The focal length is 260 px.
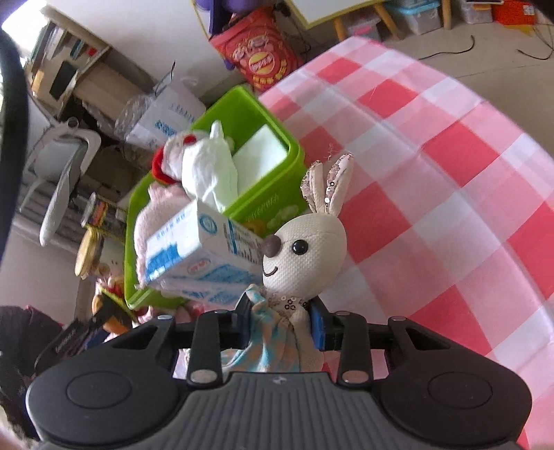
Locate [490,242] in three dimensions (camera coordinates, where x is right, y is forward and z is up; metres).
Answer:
(0.152, 0.140, -0.002)

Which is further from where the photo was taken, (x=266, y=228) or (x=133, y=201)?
(x=133, y=201)

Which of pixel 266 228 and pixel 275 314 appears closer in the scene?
pixel 275 314

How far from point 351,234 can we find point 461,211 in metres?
0.09

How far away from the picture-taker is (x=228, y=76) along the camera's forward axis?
108.8 cm

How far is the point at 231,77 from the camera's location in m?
1.09

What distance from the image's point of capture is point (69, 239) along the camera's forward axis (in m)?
1.22

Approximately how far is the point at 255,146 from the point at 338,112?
0.350 ft

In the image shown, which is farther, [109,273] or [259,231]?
[109,273]

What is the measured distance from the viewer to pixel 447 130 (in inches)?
7.28

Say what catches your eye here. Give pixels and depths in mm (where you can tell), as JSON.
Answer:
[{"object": "cream rabbit doll", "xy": [307, 245], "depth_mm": 116}, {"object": "green bin", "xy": [242, 100]}, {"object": "pink plush", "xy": [149, 218], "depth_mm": 259}, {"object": "blue-and-white carton", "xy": [201, 256], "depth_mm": 155}]

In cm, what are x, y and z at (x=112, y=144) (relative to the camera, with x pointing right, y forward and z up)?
(-92.6, 114.4, 52.8)

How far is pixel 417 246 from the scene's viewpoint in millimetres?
173

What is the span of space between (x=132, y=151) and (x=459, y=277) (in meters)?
1.50

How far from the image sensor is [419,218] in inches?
7.04

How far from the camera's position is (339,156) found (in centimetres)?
24.6

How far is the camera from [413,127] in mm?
207

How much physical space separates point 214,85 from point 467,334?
1.40 meters
